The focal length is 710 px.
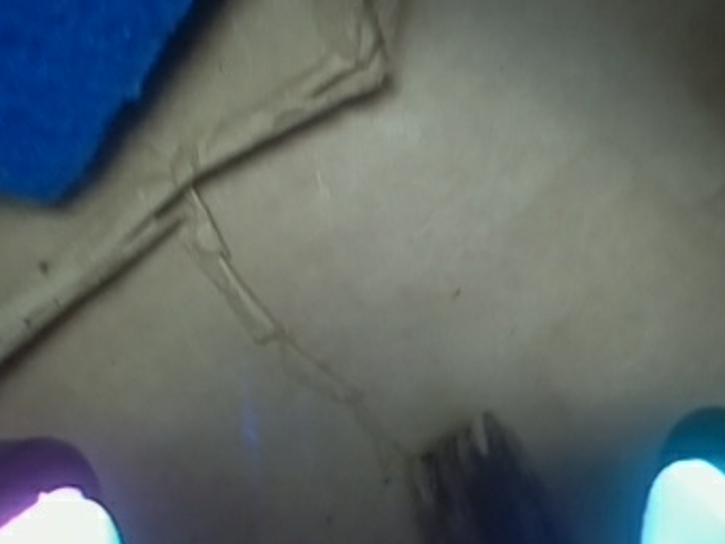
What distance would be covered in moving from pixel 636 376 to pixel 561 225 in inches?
0.97

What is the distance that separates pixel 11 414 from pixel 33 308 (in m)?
0.02

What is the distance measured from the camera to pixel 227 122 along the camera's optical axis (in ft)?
0.34

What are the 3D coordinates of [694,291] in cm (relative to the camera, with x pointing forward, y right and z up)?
(10.4, 4.9, -0.3)

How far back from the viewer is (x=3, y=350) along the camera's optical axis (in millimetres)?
106

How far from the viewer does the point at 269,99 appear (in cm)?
10.5

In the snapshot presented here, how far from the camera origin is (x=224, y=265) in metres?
0.11

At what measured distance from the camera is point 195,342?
0.361ft

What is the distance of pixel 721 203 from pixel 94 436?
0.10 meters

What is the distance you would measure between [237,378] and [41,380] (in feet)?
0.11

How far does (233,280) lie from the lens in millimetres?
109

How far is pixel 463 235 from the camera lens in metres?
0.11

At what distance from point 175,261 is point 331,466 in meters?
0.04

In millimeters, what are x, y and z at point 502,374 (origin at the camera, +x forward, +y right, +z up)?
(106, 21, -15)

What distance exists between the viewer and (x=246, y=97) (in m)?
0.11

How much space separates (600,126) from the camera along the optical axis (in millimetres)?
104

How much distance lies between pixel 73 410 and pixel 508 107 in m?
0.08

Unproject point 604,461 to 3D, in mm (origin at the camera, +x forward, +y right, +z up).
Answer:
(105, 36, -28)
